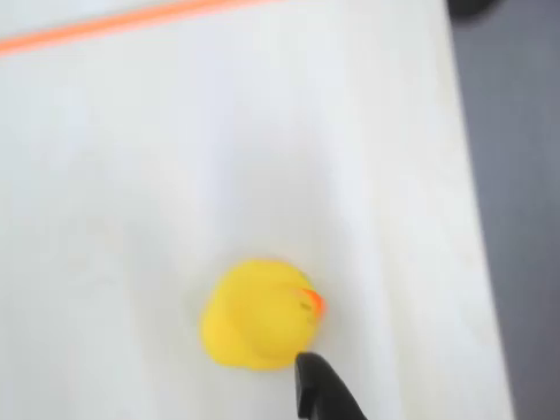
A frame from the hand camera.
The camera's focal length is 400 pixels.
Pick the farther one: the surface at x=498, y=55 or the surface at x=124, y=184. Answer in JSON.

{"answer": "surface at x=498, y=55"}

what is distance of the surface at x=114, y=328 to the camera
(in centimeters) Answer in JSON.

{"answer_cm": 21.1}

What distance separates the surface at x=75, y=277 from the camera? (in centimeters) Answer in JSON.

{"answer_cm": 21.6}

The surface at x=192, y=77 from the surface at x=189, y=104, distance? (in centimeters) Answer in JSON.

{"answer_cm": 1.5}

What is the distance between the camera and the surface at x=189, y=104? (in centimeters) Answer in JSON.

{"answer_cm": 22.7}

